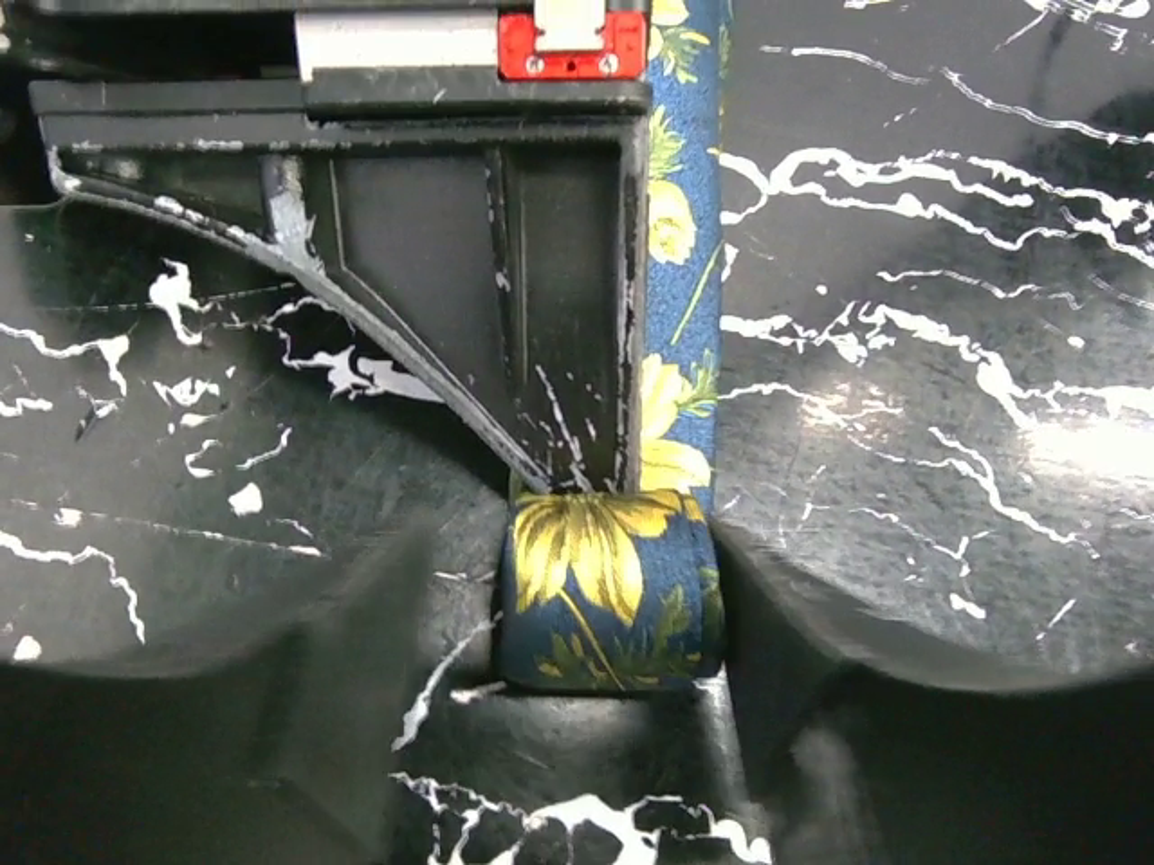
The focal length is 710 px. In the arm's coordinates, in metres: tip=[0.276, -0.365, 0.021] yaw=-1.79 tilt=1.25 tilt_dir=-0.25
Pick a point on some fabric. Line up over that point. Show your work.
Fabric: at (610, 599)
Spot straight below the gripper: (570, 530)
Error right in the image: about 0.005 m
Error up in the image: about -0.018 m
Image right, in the arm's axes = (cos(yaw), sin(yaw)) = (cos(-1.79), sin(-1.79)) = (-0.217, -0.976)
Image up, in the arm's axes = (-sin(yaw), cos(yaw)) = (0.976, -0.217)
Move = error right * image right + error up * image up = 0.005 * (-0.217, -0.976) + (-0.018) * (0.976, -0.217) = (-0.019, -0.001) m
New position = tip + move = (0.276, -0.365) + (-0.019, -0.001) = (0.257, -0.366) m
Distance to move = sqrt((-0.019)^2 + (-0.001)^2) = 0.019 m
Already lined up (within 0.02 m)? 0.019 < 0.02, so yes
